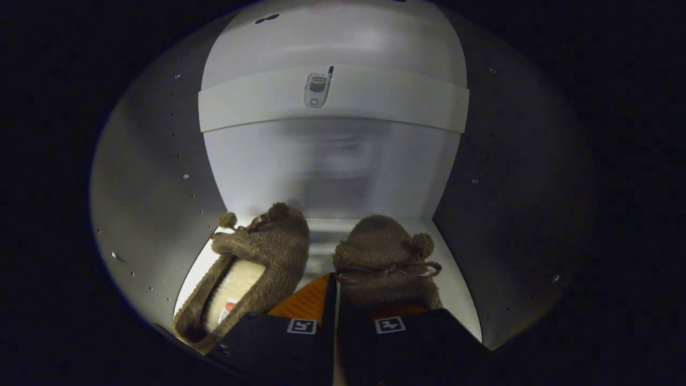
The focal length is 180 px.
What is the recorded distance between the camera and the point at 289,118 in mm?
172

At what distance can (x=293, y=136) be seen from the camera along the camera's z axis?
0.187 m

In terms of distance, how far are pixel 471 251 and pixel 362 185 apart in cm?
16.9

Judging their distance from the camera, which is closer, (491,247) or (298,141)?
(491,247)

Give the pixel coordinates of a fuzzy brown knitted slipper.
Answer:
(257,268)

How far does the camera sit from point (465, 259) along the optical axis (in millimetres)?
166

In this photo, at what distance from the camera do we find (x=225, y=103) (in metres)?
0.150

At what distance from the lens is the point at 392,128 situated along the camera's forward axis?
0.590 ft

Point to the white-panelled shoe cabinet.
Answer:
[155,177]

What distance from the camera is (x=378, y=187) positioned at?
23.1 cm

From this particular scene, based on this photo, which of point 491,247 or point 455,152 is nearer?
point 491,247

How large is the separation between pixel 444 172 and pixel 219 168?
1.062 feet

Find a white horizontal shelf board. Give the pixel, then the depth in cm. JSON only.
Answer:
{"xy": [386, 104], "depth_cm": 16.2}

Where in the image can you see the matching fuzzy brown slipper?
(383, 262)

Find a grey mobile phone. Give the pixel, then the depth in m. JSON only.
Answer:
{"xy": [317, 88], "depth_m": 0.151}

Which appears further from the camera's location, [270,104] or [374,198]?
[374,198]

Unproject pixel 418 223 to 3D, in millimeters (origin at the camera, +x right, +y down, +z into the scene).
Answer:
(113, 42, 258)

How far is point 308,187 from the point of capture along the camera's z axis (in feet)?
0.760

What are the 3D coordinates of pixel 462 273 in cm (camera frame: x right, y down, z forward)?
(14.3, 10.4, 16.5)

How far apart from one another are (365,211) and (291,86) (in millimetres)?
215

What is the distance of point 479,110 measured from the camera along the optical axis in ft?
0.418

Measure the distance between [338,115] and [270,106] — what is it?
8.1 centimetres

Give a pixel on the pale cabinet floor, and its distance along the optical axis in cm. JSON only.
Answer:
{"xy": [455, 289], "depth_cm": 15.1}
